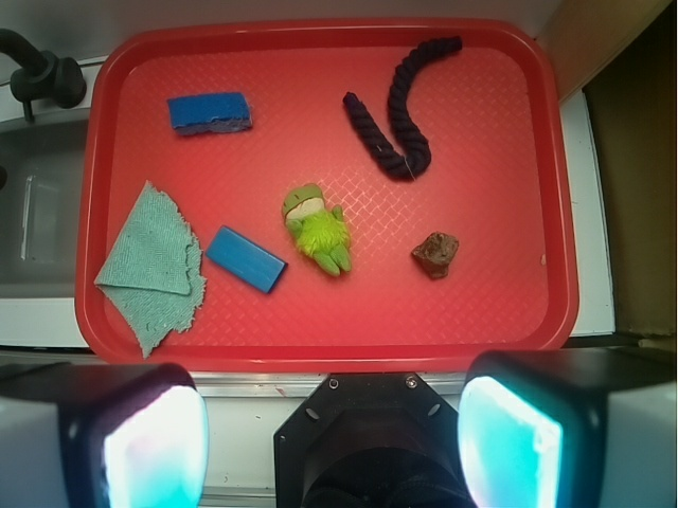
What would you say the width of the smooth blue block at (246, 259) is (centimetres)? 3.3cm.
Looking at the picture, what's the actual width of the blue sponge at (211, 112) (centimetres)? 3.5cm.
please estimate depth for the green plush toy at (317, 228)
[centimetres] 28.1cm.
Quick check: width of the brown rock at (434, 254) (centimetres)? 3.9cm.
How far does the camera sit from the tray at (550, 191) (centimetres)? 30.7cm.
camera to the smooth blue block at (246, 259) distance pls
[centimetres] 30.7cm.
